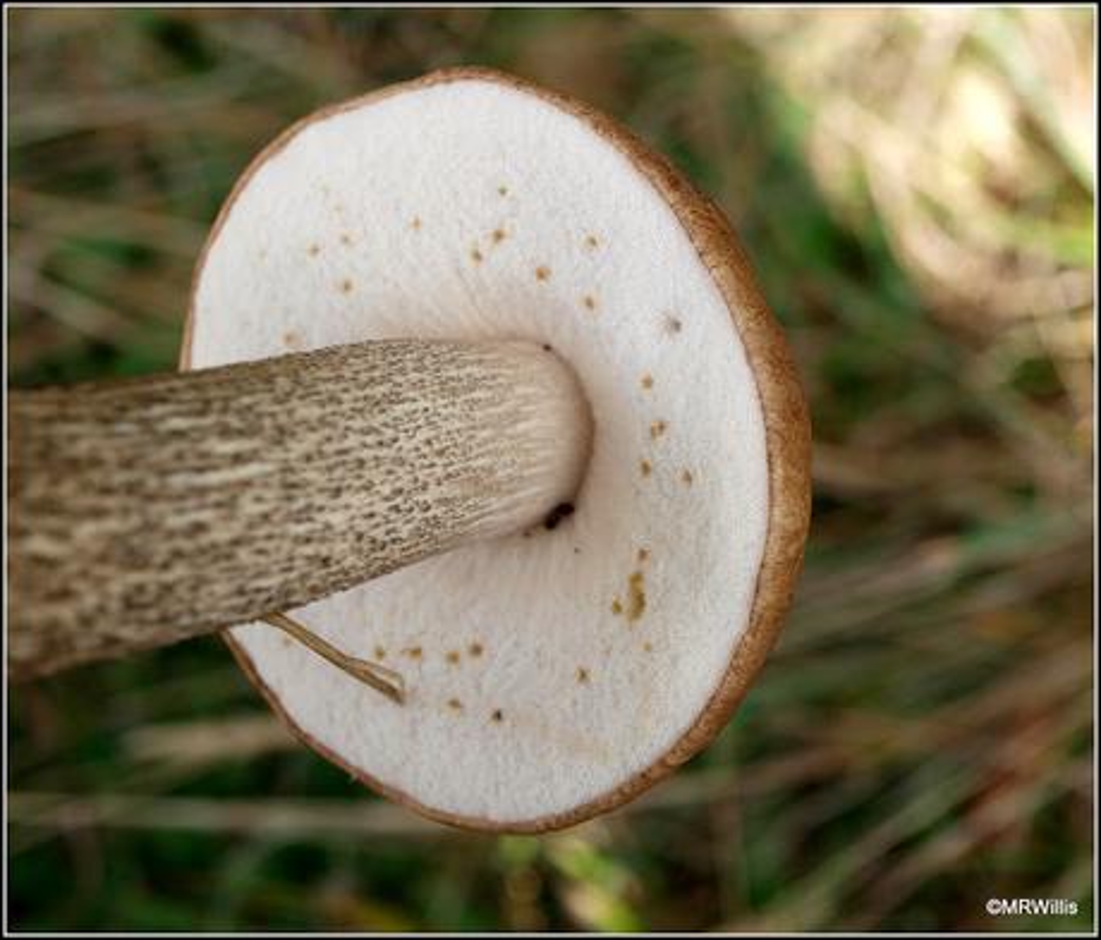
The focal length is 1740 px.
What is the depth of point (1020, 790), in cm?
27.1
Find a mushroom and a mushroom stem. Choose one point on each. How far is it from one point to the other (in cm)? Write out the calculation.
Mushroom: at (446, 458), depth: about 18.5 cm
Mushroom stem: at (271, 484), depth: about 16.6 cm
Offset across the image: about 1.6 cm
Depth offset = 18.5 - 16.6 = 1.9 cm
Total distance = sqrt(offset across the image^2 + depth offset^2) = sqrt(1.6^2 + 1.9^2) = 2.5 cm
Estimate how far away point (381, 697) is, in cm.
19.9
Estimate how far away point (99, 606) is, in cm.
15.4
